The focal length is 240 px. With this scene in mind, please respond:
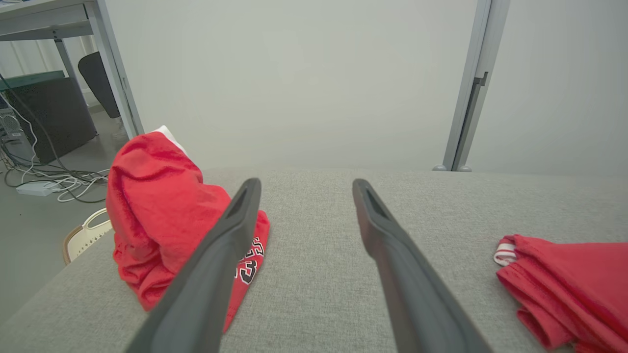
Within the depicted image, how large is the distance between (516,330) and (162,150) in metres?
0.367

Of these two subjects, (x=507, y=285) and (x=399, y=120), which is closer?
(x=507, y=285)

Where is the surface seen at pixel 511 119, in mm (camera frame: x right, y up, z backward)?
(514, 139, -613)

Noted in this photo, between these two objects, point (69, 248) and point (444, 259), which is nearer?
point (444, 259)

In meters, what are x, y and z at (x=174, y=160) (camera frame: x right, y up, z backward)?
(-0.161, 0.014, -0.270)

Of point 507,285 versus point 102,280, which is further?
point 102,280

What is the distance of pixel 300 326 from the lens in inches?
7.45

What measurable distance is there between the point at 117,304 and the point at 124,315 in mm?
16

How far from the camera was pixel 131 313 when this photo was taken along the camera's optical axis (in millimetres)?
203

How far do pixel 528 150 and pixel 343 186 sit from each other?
0.610 meters

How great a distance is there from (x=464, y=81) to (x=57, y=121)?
2047 mm

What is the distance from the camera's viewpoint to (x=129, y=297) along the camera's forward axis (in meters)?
0.216

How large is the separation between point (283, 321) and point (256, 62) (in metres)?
0.622

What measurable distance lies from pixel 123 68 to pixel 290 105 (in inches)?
20.64

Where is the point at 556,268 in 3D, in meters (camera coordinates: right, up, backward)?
(0.190, -0.076, -0.180)

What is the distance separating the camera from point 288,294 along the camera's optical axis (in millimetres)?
212

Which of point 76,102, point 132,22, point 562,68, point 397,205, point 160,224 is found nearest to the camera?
point 160,224

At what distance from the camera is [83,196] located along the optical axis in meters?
1.019

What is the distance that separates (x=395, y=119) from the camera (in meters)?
0.655

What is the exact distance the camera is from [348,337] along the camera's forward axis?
0.591ft

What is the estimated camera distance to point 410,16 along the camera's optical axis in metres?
0.542

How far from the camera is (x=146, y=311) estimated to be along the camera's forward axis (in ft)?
0.655

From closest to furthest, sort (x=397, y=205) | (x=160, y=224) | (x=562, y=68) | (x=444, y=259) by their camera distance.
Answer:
1. (x=160, y=224)
2. (x=444, y=259)
3. (x=397, y=205)
4. (x=562, y=68)
